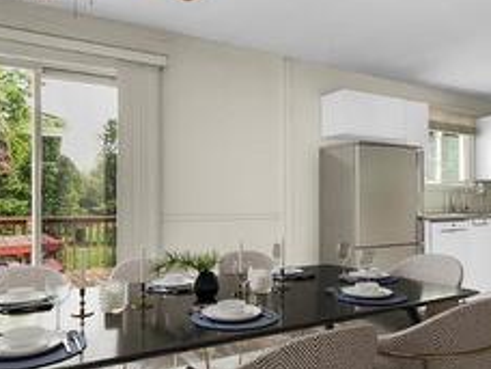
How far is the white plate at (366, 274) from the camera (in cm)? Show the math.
Opposite edges: (344, 276), (390, 274)
Actual size ≈ 22.4 cm
Size in pixels = √((390 - 344)² + (276 - 274)²) = 46 px
Focal length ≈ 450 px
Distance from the camera = focal length · actual size / size in pixels = 450 · 22.4 / 46 = 219.1 cm
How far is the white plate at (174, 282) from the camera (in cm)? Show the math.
Opposite edges: (149, 284), (194, 279)
Actual size ≈ 21.5 cm
Size in pixels = √((194 - 149)² + (284 - 279)²) = 45 px
Distance from the camera = focal length · actual size / size in pixels = 450 · 21.5 / 45 = 215.0 cm
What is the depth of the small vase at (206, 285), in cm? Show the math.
Opposite edges: (206, 269), (206, 304)
Actual size ≈ 14.0 cm
Size in pixels = 304 - 269 = 35 px
Distance from the camera = focal length · actual size / size in pixels = 450 · 14.0 / 35 = 180.0 cm
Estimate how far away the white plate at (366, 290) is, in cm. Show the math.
Opposite edges: (339, 290), (392, 290)
Actual size ≈ 21.9 cm
Size in pixels = 392 - 339 = 53 px
Distance from the camera = focal length · actual size / size in pixels = 450 · 21.9 / 53 = 185.9 cm
